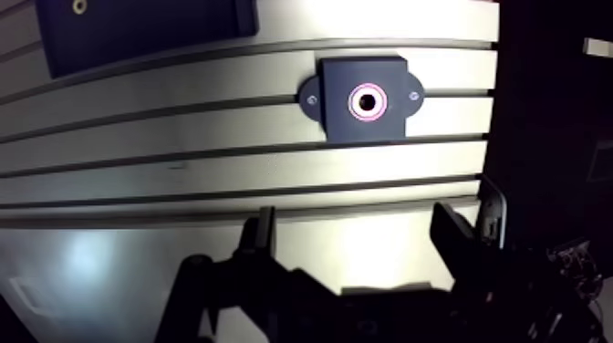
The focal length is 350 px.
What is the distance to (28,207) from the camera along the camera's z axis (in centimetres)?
38.7

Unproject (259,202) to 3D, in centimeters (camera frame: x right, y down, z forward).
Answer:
(-3.7, 3.0, 38.0)

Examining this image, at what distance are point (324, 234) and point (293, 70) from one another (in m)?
0.183

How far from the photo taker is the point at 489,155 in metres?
0.383

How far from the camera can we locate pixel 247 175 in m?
0.361

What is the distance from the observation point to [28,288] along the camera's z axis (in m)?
0.455

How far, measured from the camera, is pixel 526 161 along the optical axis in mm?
1399

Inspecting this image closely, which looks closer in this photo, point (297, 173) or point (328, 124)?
point (328, 124)

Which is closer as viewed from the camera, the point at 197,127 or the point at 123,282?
the point at 197,127

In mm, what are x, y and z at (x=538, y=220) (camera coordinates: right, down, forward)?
(1348, 249, 1570)

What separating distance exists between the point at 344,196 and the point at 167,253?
0.721ft

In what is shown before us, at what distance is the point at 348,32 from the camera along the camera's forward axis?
289 millimetres

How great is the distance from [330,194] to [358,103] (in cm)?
11.3

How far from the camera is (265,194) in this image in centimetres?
37.7

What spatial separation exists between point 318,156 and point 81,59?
0.858 ft

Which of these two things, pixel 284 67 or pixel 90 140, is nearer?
pixel 284 67

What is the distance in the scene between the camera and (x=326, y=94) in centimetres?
29.3

